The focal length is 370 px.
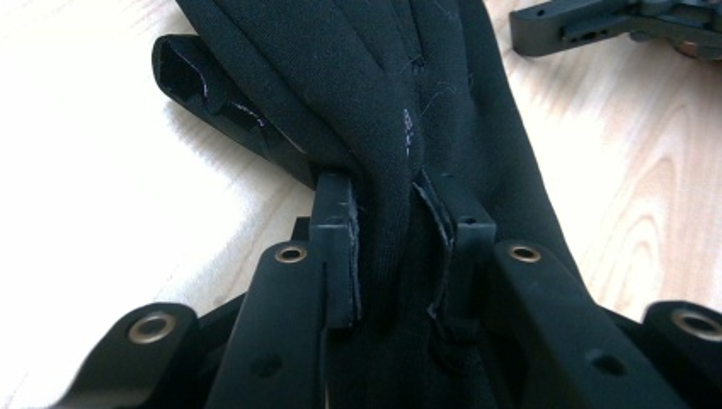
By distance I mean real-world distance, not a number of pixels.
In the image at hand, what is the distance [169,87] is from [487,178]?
10.4 cm

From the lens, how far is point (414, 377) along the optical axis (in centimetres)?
9.5

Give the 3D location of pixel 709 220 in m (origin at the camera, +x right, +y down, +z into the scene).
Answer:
(0.160, 0.007, 0.169)

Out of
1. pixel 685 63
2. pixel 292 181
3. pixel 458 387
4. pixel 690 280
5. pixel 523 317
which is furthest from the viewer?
pixel 685 63

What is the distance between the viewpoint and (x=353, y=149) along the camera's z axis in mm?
95

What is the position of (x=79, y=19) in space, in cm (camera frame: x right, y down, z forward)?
(-9.0, -5.9, 11.6)

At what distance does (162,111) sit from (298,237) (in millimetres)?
65

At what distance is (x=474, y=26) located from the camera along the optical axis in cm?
15.6

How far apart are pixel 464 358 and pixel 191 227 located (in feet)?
0.27

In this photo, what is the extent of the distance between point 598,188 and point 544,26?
0.07 meters

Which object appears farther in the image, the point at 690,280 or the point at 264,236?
the point at 690,280

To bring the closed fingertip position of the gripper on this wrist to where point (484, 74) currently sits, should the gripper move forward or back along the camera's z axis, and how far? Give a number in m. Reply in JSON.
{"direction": "forward", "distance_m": 0.038}

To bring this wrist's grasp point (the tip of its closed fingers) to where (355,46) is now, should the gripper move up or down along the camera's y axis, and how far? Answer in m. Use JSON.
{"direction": "up", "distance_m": 0.043}

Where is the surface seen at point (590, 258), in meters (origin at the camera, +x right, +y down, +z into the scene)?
(0.090, 0.021, 0.144)

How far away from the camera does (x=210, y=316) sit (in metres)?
0.07

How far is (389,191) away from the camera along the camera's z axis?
9.4cm

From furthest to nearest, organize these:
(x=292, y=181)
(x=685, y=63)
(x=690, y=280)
(x=685, y=63) > (x=690, y=280) > (x=292, y=181)

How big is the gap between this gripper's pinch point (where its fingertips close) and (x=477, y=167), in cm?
4.2

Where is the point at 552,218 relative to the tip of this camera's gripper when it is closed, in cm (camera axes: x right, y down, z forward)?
(5.5, 0.3, 1.3)

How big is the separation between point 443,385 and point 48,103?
13.6cm

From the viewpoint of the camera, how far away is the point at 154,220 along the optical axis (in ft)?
0.34

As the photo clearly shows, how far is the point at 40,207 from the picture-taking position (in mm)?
98

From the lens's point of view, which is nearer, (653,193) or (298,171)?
(298,171)

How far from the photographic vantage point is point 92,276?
3.78 inches

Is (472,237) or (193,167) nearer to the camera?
(472,237)

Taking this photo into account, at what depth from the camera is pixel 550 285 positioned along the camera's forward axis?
0.07 meters

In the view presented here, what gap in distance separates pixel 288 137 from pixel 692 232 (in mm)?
182
